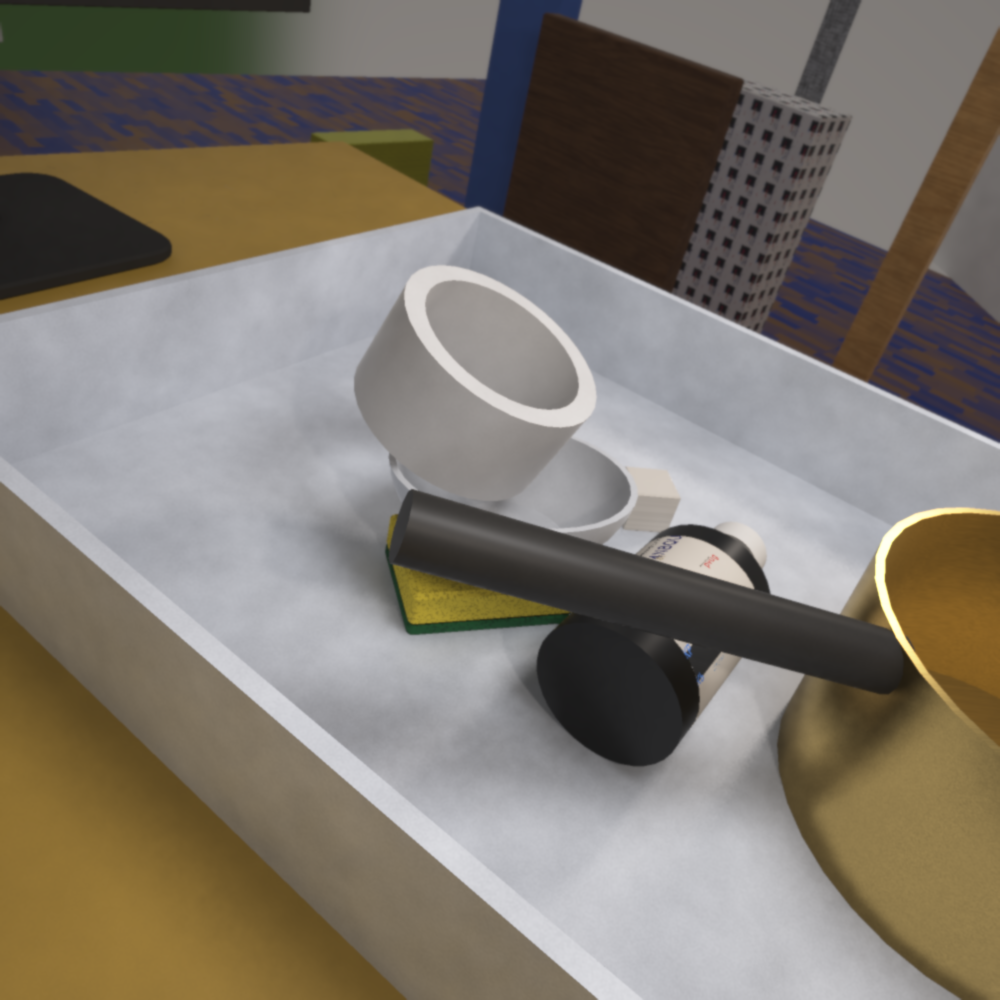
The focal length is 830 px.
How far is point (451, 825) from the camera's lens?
291 millimetres

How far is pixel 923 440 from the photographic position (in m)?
0.476

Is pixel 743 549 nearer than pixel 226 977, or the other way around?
pixel 226 977

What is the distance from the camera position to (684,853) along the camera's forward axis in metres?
0.301

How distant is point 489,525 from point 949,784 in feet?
0.535

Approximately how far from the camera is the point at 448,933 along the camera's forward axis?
215mm

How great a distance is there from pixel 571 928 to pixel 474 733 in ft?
0.260

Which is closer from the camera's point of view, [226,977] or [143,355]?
[226,977]

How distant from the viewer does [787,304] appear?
3582mm

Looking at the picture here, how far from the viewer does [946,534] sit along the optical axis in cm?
35.1

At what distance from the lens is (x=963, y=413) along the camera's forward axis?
3037 mm

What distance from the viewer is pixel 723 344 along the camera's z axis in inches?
20.69

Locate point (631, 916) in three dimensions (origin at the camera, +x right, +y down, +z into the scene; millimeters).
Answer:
(44, 140, 278)

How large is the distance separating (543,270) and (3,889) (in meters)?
0.471

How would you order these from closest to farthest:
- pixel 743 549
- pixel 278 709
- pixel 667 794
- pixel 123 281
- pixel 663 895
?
pixel 278 709 < pixel 663 895 < pixel 667 794 < pixel 743 549 < pixel 123 281

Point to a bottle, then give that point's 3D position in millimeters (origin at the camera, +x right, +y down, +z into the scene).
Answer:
[641,672], at (50, 61, 295)

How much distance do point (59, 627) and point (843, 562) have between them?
389 millimetres

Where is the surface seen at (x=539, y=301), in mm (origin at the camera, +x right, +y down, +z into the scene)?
(28, -142, 595)
